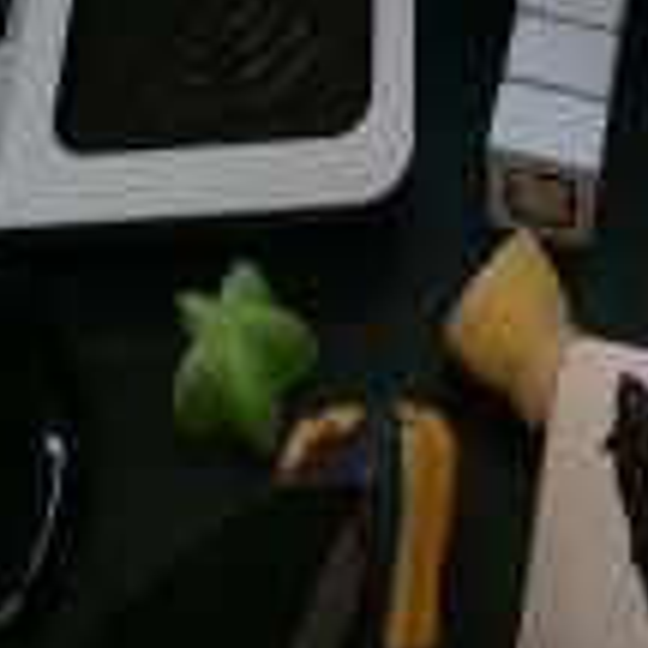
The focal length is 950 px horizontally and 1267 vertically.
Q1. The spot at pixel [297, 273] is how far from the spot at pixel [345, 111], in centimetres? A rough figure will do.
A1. Roughly 5 cm.

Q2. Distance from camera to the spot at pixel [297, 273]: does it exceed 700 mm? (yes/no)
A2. no

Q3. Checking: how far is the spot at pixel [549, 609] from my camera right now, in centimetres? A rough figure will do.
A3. The camera is 19 cm from the spot at pixel [549, 609].

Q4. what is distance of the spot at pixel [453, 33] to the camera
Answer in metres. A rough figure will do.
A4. About 0.39 m from the camera.

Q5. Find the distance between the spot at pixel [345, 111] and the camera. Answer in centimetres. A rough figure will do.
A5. Approximately 34 cm.

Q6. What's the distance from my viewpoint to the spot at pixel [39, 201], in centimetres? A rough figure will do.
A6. Its depth is about 35 cm.

